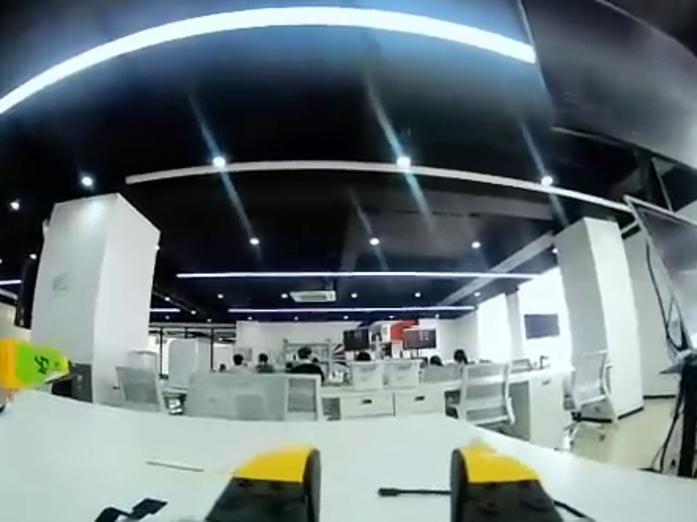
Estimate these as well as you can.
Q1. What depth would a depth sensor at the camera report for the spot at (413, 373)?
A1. 262 centimeters

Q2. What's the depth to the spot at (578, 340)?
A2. 338 centimeters

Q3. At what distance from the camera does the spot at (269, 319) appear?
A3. 538 centimeters

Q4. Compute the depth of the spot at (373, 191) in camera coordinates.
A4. 370 centimeters

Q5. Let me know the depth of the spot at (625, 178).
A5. 287 centimeters

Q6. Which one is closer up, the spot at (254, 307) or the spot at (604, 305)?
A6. The spot at (604, 305)

